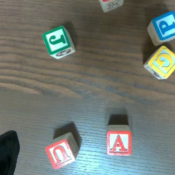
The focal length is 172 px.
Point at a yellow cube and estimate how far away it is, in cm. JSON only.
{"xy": [162, 62], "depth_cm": 20.7}
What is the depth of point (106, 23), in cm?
24.2
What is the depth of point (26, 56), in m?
0.247
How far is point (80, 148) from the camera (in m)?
0.240
